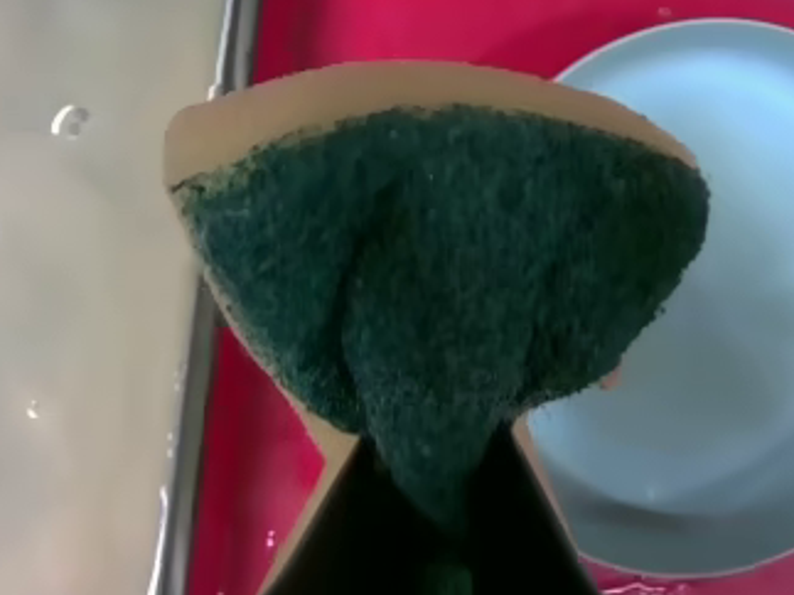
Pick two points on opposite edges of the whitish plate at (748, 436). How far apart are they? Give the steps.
Real span ≈ 18.9 cm
Edge pixels: (724, 571), (775, 27)
Span in pixels = √((775 - 724)² + (571 - 27)²) = 546 px
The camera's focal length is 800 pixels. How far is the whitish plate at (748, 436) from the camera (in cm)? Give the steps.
Distance from the camera = focal length × real span / span in pixels = 800 × 18.9 / 546 = 27.7 cm
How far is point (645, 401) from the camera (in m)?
0.281
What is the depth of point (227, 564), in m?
0.252
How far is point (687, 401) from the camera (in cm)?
28.5
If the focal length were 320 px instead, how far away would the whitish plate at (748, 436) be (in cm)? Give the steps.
Distance from the camera = focal length × real span / span in pixels = 320 × 18.9 / 546 = 11.1 cm
